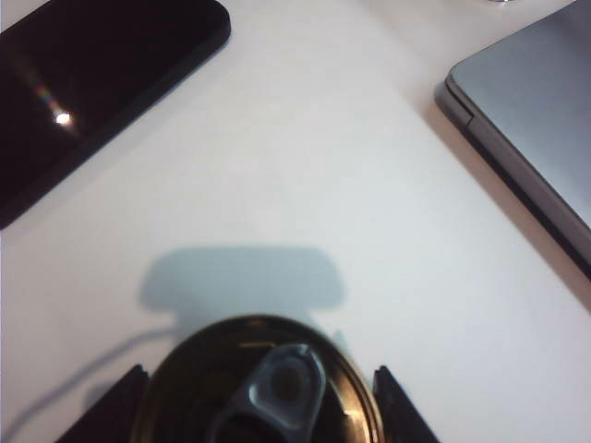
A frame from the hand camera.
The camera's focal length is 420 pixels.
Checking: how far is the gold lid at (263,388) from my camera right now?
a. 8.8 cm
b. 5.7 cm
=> a
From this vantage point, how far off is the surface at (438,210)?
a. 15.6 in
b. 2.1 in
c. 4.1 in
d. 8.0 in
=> d
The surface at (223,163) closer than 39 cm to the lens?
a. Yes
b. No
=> a
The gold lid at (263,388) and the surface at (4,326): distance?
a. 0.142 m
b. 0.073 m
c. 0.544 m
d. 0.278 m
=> a
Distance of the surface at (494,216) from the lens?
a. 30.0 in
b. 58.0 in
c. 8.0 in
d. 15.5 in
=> c
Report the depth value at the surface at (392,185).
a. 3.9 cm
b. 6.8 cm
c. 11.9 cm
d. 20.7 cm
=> d
